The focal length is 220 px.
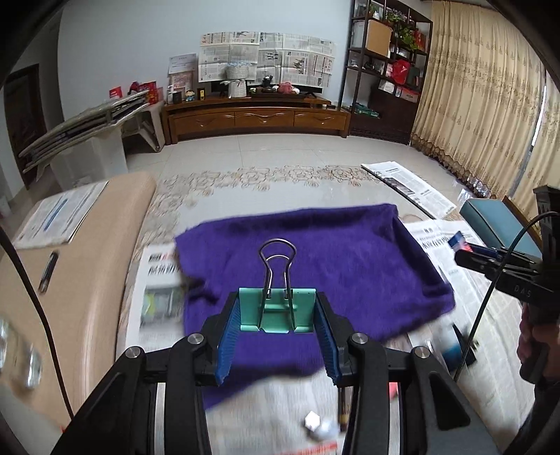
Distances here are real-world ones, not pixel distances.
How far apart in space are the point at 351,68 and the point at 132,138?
239.2 centimetres

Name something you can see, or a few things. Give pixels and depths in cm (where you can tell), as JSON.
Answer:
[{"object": "green binder clip", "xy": [277, 310], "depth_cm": 10.6}, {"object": "beige board", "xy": [70, 280]}, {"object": "purple towel", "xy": [336, 259], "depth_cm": 30.2}, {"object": "blue-green chair seat", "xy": [490, 224]}]

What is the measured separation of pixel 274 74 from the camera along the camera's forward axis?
155.1cm

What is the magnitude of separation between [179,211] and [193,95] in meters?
1.801

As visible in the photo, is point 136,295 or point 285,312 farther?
point 136,295

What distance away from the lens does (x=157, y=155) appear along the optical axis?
1.530 m

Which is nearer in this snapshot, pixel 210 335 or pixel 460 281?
pixel 210 335

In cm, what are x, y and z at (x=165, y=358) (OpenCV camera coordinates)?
(-4.2, 4.3, 6.5)

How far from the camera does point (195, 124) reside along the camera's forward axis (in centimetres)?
162.6

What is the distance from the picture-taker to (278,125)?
180.7 centimetres

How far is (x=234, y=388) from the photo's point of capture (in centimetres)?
17.0

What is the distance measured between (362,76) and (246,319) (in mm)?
2800

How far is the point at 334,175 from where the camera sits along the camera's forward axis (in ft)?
1.613

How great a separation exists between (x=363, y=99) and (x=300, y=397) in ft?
9.473

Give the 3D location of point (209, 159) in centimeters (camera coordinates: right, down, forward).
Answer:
(-49.8, -61.8, 144.4)

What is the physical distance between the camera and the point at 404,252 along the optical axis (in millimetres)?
317

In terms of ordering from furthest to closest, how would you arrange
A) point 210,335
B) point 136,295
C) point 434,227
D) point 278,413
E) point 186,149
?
point 186,149
point 434,227
point 136,295
point 278,413
point 210,335

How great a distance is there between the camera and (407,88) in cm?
168.3
